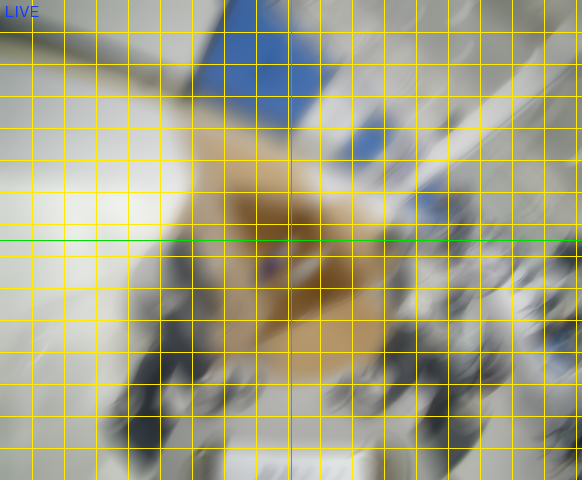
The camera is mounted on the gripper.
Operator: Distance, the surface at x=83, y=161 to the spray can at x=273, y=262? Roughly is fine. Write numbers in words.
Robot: one thousand two hundred fifty-four millimetres
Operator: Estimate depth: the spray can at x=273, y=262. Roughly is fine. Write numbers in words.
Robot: four hundred fifty-two millimetres
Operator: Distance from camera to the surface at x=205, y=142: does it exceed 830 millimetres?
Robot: no
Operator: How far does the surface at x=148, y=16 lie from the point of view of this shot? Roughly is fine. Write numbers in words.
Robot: one thousand four hundred forty millimetres
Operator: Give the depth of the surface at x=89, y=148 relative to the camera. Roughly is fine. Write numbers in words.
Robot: one thousand eighty-seven millimetres
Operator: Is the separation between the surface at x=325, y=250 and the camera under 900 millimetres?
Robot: yes
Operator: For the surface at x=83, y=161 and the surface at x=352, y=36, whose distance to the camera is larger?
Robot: the surface at x=352, y=36
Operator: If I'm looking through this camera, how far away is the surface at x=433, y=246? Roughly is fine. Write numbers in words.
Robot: four hundred forty-nine millimetres
